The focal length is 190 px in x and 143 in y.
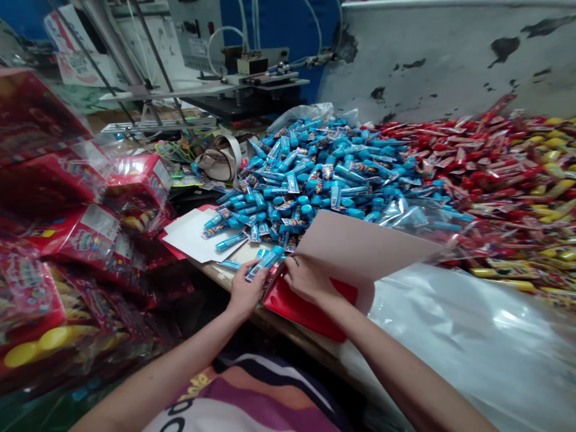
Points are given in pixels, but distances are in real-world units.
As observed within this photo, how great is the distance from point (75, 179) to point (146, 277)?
0.437m

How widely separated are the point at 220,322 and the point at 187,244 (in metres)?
0.288

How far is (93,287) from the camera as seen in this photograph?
270 millimetres

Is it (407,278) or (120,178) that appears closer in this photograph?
(120,178)

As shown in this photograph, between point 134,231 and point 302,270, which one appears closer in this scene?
point 302,270

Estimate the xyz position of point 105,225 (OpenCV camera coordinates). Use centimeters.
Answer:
(-38.3, 2.7, 33.0)

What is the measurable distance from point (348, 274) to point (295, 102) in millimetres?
997

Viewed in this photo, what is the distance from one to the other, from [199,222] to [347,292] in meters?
0.470

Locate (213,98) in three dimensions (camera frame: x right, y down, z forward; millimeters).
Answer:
(-329, -686, 779)

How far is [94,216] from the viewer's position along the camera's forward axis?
1.003ft

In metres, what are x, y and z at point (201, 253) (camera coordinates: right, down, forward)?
(-0.236, 0.136, 0.477)

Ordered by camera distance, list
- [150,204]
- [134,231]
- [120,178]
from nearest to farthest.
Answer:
[120,178] < [150,204] < [134,231]

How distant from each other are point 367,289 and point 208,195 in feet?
1.854

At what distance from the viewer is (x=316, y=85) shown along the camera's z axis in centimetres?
92.7

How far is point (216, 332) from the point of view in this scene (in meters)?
0.277

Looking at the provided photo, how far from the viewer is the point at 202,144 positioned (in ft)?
2.004

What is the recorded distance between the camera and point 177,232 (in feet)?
1.677

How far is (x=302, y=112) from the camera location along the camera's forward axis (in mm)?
805

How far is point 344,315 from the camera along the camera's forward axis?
0.331 metres

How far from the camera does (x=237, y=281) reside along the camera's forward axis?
0.349 metres

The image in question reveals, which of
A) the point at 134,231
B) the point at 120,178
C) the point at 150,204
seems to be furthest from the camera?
the point at 134,231

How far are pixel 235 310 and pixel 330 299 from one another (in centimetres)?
16.9
